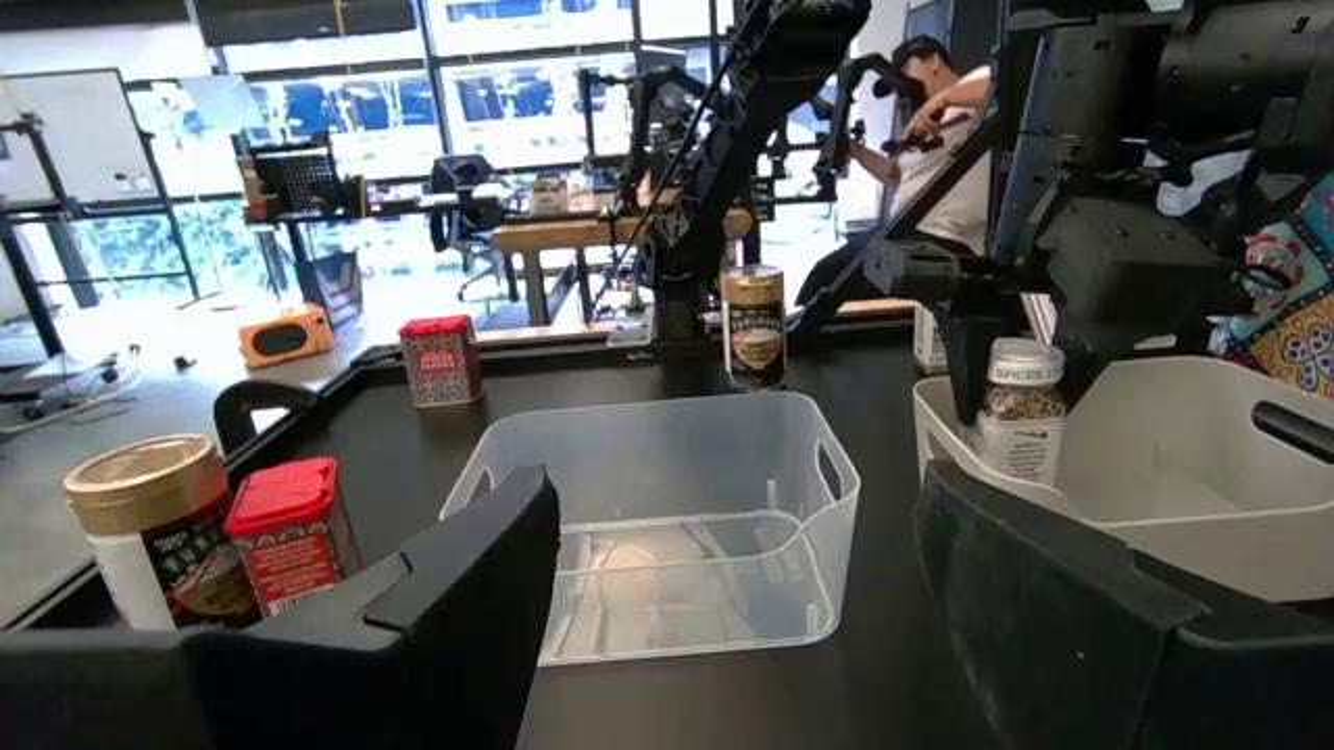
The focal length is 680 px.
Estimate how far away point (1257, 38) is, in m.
0.243
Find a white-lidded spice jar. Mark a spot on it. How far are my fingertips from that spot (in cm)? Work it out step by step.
Where the fingertips would meet: pixel (735, 505), depth ≈ 11.0 cm
White-lidded spice jar: pixel (1011, 436), depth ≈ 35.7 cm
Ahead = object depth - fingertip depth = 35.7 - 11.0 = 24.7 cm
Right of the fingertips ≈ 17.0 cm
Down from the fingertips ≈ 0.7 cm
Distance = sqrt(ahead^2 + right^2 + down^2) = sqrt(24.7^2 + 17.0^2 + 0.7^2) = 30.0 cm
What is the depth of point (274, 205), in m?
2.678
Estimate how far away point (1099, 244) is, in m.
0.276
